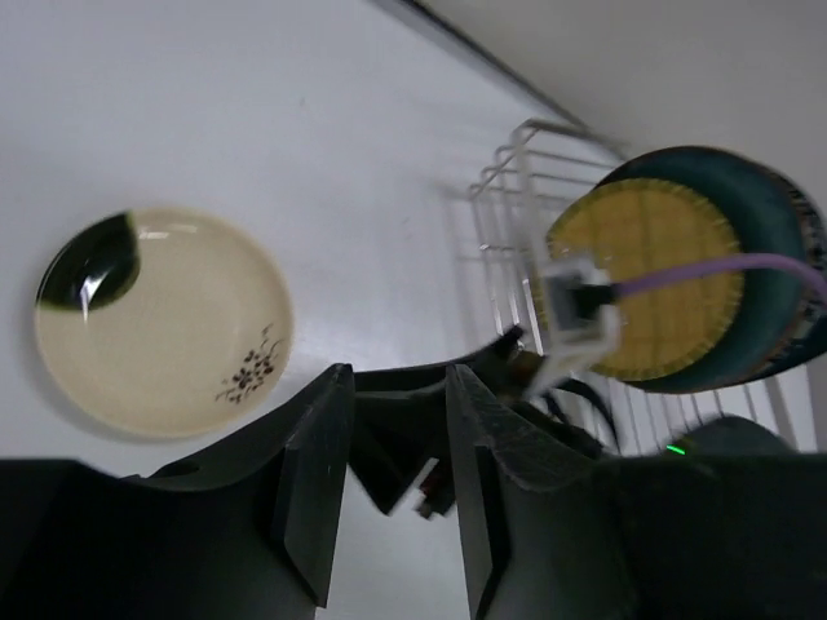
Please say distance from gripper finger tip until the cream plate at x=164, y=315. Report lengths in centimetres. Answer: 24.5 cm.
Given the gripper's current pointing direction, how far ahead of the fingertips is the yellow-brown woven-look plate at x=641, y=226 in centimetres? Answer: 26.0 cm.
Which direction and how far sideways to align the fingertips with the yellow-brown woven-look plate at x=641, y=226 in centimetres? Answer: Right 20.5 cm.
